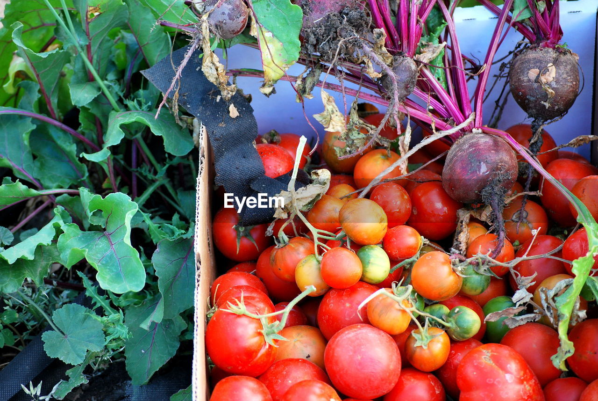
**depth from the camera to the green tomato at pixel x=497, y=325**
I'd estimate 576mm.

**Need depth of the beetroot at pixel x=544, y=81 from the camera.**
Somewhere near 642mm.

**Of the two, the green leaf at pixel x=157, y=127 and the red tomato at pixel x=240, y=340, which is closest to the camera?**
I'd say the red tomato.

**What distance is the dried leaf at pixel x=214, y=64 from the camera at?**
Close to 595mm.

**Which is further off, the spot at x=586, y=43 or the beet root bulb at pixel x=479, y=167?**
the spot at x=586, y=43

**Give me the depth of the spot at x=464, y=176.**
It's about 615mm away.

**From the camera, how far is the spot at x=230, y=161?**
The camera is 624mm from the spot at x=230, y=161.

